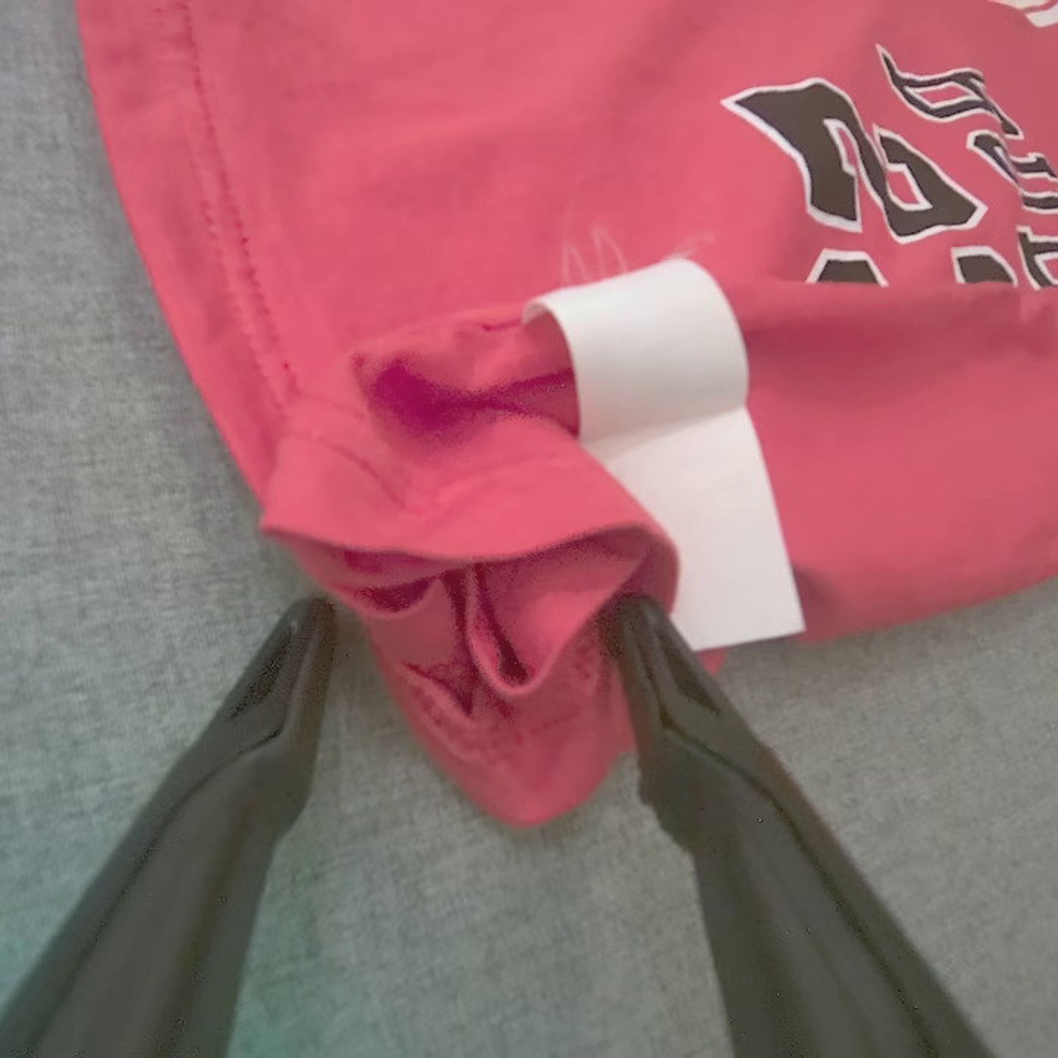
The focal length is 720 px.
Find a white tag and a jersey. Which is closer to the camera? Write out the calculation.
White tag: at (650, 325), depth: about 10.1 cm
Jersey: at (401, 163), depth: about 12.7 cm
Compare the depths: 10.1 < 12.7
Answer: white tag
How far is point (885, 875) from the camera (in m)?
0.129
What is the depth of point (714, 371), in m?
0.105
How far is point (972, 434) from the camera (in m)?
0.157
